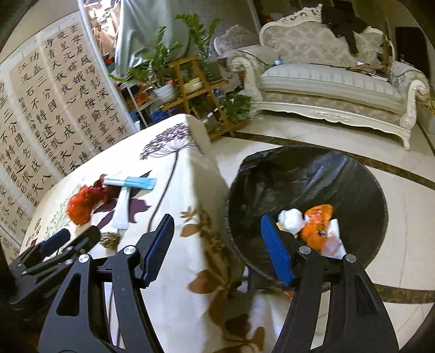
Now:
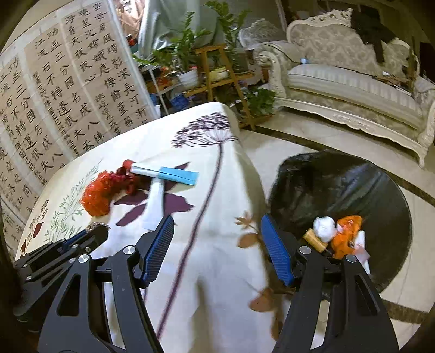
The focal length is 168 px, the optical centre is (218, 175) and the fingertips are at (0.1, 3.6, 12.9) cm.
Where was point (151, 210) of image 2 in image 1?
[118, 213]
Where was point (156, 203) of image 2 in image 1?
[122, 208]
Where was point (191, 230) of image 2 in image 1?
[147, 226]
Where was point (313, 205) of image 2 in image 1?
[276, 199]
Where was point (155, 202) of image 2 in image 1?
[121, 207]
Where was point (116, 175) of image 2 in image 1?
[93, 187]
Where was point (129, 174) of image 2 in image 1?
[104, 185]
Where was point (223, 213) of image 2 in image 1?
[171, 209]
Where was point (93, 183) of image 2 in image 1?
[75, 196]
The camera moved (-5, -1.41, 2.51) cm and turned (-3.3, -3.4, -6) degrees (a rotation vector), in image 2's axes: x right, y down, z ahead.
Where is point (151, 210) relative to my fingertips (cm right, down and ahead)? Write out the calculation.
In image 1: (118, 213)
Lens distortion: too large to triangulate
Estimated depth ≈ 17.6 cm
Right of the camera ≈ -7.5 cm
Down from the camera ≈ 3.9 cm
Offset = (right, down, depth) - fingertips = (-7.5, 3.9, 17.6) - (0.1, 3.6, 12.9) = (-7.6, 0.3, 4.7) cm
Would the fingertips close on that exact spot? no
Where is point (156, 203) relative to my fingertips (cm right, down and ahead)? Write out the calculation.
In image 1: (122, 208)
Lens distortion: too large to triangulate
Estimated depth ≈ 18.2 cm
Right of the camera ≈ -7.1 cm
Down from the camera ≈ 3.3 cm
Offset = (right, down, depth) - fingertips = (-7.1, 3.3, 18.2) - (0.1, 3.6, 12.9) = (-7.2, -0.3, 5.3) cm
Would the fingertips close on that exact spot? no
